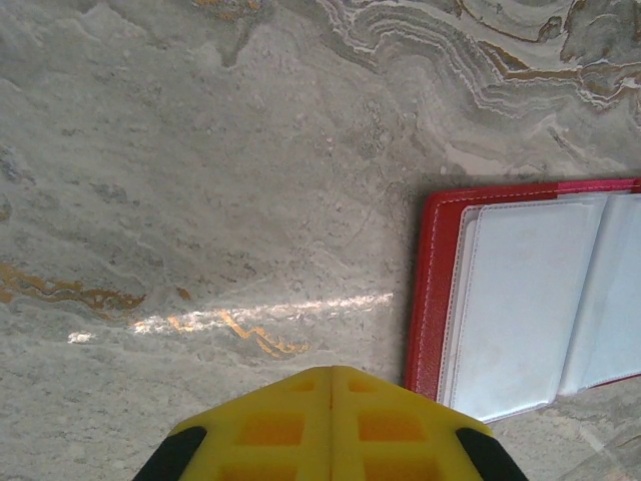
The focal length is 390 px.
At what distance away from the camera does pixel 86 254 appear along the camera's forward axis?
9.9 cm

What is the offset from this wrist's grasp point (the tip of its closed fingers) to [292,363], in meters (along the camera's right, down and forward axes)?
(-0.012, 0.006, 0.038)

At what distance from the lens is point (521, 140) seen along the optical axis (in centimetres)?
13.5

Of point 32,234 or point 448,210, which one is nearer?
point 32,234

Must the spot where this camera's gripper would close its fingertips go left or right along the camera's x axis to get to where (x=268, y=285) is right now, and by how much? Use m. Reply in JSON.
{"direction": "left", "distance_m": 0.018}

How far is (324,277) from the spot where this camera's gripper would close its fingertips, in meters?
0.040

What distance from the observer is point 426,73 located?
0.115 m

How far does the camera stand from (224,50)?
9.5 centimetres

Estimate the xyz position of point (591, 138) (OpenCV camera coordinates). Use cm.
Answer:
(10.0, -3.9, 14.6)

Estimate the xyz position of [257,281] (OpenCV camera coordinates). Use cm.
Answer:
(-2.0, 1.2, 11.7)

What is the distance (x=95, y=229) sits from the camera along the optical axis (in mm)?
98

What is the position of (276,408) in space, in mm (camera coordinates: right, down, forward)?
(-9, 30, 70)

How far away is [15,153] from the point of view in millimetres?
87

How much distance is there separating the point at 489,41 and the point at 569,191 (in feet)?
0.209

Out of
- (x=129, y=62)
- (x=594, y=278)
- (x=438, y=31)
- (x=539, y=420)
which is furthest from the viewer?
(x=539, y=420)

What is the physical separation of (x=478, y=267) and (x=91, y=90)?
0.417ft

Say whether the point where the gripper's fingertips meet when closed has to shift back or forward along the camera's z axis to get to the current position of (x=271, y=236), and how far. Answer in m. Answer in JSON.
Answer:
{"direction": "forward", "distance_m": 0.022}

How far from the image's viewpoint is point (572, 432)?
0.208 metres

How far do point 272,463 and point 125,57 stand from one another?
0.293 ft

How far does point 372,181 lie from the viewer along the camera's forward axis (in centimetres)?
12.0

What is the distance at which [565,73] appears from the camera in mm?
133

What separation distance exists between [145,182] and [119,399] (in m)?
0.065

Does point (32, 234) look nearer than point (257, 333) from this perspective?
Yes

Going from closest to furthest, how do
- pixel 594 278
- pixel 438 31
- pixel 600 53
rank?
pixel 438 31, pixel 600 53, pixel 594 278

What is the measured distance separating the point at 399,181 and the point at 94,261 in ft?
0.291

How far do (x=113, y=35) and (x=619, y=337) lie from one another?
22.9 centimetres

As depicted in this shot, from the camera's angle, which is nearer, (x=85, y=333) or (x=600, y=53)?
(x=85, y=333)
